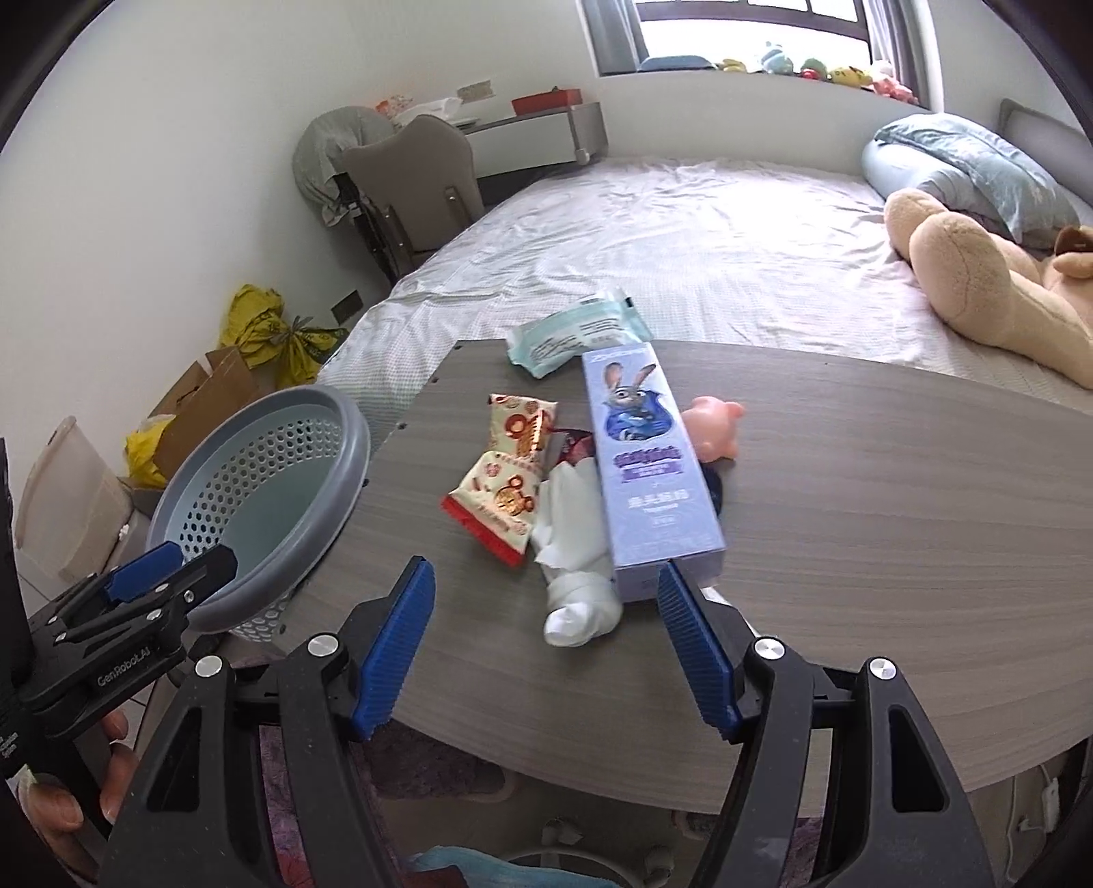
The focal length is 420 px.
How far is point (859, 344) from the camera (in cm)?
40.7
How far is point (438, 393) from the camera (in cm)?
34.5
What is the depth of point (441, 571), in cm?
22.9
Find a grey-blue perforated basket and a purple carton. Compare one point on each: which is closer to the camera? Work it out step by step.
Grey-blue perforated basket: at (271, 485), depth ≈ 42.3 cm
Purple carton: at (658, 504), depth ≈ 16.3 cm
Depths: 16.3 < 42.3
Closer: purple carton
